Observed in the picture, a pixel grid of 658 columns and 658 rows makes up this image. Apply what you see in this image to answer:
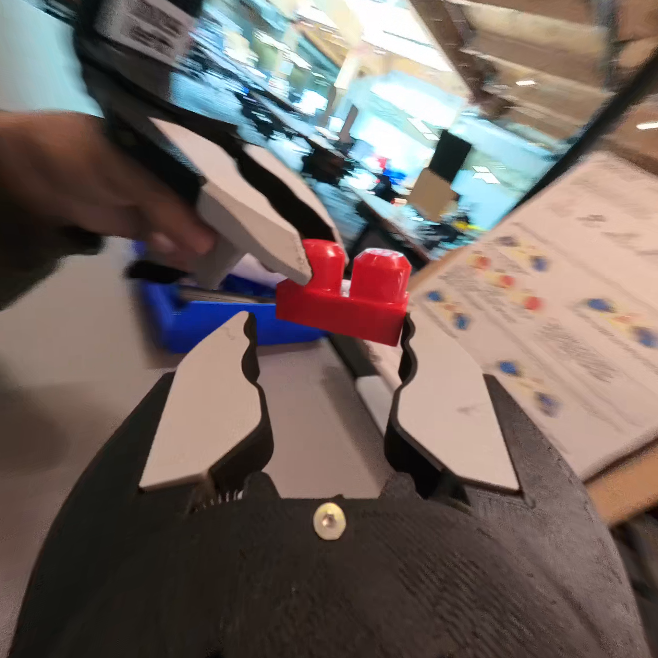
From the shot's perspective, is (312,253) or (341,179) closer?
(312,253)

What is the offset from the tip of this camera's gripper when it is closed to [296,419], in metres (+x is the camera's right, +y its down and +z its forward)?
(-0.045, 0.134, 0.238)

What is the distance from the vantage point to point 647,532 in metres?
2.051

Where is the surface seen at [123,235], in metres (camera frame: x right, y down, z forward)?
(-0.128, -0.058, 0.172)

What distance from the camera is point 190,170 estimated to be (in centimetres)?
10.8

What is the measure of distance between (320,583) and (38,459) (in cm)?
30.7

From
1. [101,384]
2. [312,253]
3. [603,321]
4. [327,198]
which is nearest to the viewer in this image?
[312,253]

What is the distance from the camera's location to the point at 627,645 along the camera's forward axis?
1.59 inches

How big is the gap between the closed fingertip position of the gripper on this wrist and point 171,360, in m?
0.290

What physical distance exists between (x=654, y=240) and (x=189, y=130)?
507 mm

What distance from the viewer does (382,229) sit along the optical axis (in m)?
2.063

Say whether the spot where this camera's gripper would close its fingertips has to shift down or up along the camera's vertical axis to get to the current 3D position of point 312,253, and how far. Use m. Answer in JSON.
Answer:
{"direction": "up", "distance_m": 0.027}

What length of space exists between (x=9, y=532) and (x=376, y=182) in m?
4.870

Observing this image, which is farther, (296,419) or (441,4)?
(441,4)

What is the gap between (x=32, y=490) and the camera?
0.697ft

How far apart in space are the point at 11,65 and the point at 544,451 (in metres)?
1.084

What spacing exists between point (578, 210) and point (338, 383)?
427 mm

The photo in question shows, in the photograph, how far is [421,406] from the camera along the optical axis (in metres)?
0.077

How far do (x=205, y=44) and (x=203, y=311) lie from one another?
6.077m

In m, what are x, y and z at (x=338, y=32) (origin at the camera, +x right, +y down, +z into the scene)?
(0.157, -5.129, 4.768)

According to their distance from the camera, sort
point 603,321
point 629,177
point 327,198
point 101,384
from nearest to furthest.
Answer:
point 101,384, point 603,321, point 629,177, point 327,198

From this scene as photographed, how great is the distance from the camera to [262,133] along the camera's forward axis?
373.1 cm

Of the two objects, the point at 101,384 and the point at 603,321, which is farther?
the point at 603,321

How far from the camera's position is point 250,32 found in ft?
14.788

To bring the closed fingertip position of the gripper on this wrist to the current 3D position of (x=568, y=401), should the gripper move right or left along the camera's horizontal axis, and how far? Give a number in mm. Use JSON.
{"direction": "right", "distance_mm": 267}

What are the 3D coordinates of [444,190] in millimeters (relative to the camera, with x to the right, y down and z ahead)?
(723, -869, 1731)

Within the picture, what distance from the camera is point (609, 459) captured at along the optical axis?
0.282m
